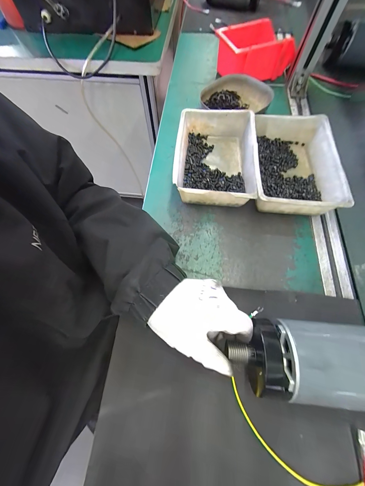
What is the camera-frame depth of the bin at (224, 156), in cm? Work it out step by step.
Edge pixels: (216, 110), (216, 206)
True size across the view: about 18.4 cm
Apparent size = 206 - 110 = 96 px
Focal length: about 190 px
Depth = focal length * true size / apparent size = 190 * 18.4 / 96 = 36.4 cm
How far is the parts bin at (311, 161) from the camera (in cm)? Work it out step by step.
Edge pixels: (305, 116), (306, 215)
True size across the view: about 18.1 cm
Apparent size = sqrt((306 - 305)^2 + (215 - 116)^2) = 99 px
Depth = focal length * true size / apparent size = 190 * 18.1 / 99 = 34.7 cm
